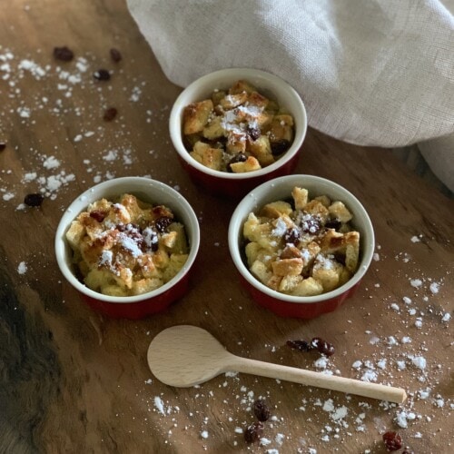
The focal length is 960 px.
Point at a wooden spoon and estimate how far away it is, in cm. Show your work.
Location: (212, 360)
Edge pixels: (149, 349), (405, 396)
Size in the image = sqrt((405 - 149)**2 + (396 - 349)**2) = 260 px
Physical size ~ 16.4 cm
Distance = focal length * physical size / size in the image = 960 * 16.4 / 260 = 60.6 cm
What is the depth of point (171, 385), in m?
0.600
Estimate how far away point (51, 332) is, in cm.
62.4
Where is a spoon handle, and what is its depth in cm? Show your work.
Location: (319, 379)
Edge pixels: (231, 362), (406, 397)
Size in the image = sqrt((406 - 231)**2 + (397 - 362)**2) = 178 px
Physical size ~ 11.0 cm
Distance = focal length * physical size / size in the image = 960 * 11.0 / 178 = 59.3 cm
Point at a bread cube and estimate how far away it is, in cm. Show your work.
Location: (308, 288)
Edge pixels: (291, 291), (322, 286)
Size in the image = sqrt((322 - 291)**2 + (291 - 286)**2) = 31 px
Physical size ~ 1.9 cm
Distance = focal length * physical size / size in the image = 960 * 1.9 / 31 = 58.8 cm
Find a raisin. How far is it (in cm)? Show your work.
Location: (300, 345)
Edge pixels: (286, 342), (312, 348)
Size in the image = sqrt((312 - 286)**2 + (348 - 342)**2) = 27 px
Physical size ~ 1.7 cm
Distance = focal length * physical size / size in the image = 960 * 1.7 / 27 = 60.4 cm
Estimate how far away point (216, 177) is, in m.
0.636
